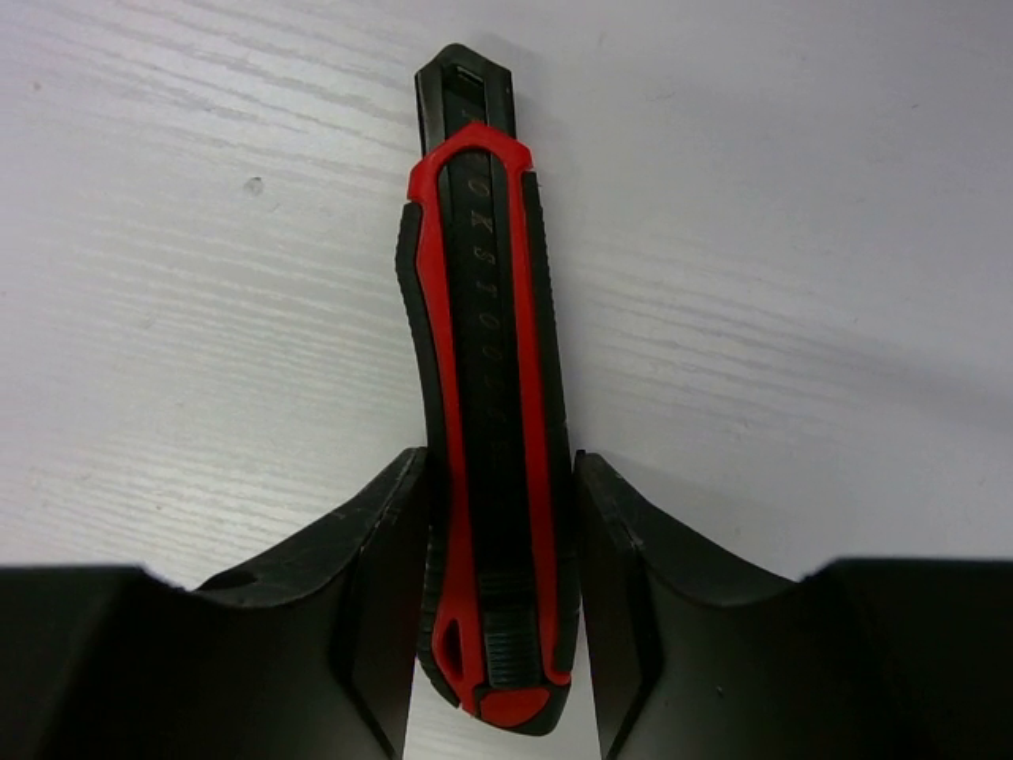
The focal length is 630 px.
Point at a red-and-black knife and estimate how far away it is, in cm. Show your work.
Location: (483, 364)
Edges: (466, 49), (505, 728)
Size in pixels = √((505 − 466)² + (728 − 49)²) = 680 px
Real size ≈ 15.1 cm
Distance = focal length × real size / size in pixels = 630 × 15.1 / 680 = 14.0 cm
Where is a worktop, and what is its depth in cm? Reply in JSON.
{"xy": [823, 236], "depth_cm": 14.4}
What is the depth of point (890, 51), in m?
0.14
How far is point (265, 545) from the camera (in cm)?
15.9
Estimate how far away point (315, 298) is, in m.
0.15
